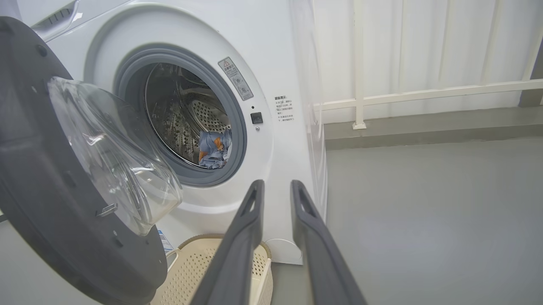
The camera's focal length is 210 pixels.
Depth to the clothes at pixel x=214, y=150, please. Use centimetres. I'd estimate 61.8 centimetres.
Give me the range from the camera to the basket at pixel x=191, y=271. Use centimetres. About 62.5 centimetres.
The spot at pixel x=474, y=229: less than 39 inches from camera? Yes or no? yes
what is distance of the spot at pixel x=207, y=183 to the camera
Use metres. The camera is 0.544 metres from the spot at pixel x=207, y=183.
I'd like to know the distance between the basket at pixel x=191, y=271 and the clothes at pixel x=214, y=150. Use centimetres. Close to 37.3 centimetres.
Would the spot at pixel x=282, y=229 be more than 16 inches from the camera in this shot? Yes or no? yes
